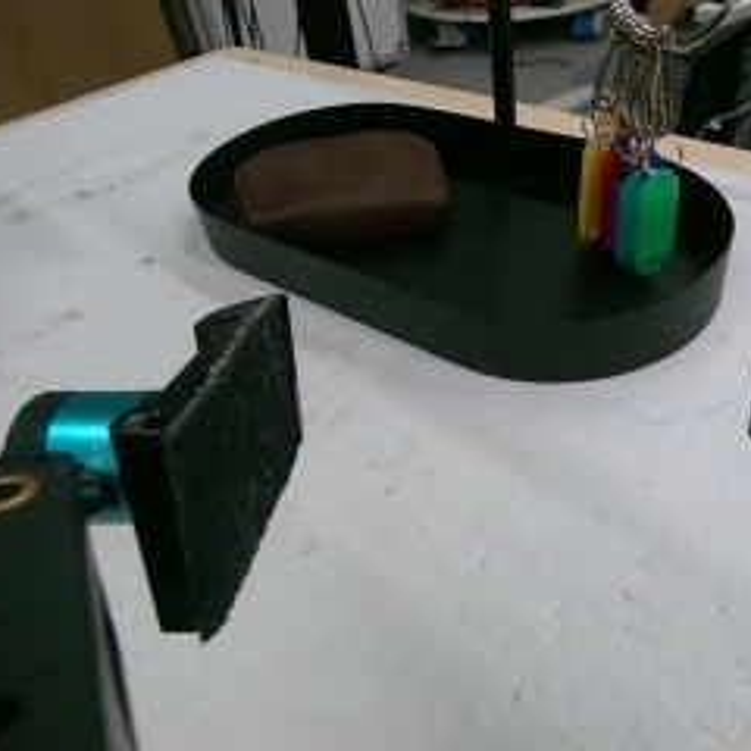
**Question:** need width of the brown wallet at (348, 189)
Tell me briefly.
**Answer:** About 101mm across.

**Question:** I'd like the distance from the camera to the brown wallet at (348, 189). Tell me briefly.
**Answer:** It's 340mm away.

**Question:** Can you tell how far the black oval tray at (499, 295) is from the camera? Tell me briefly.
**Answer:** The depth is 310mm.

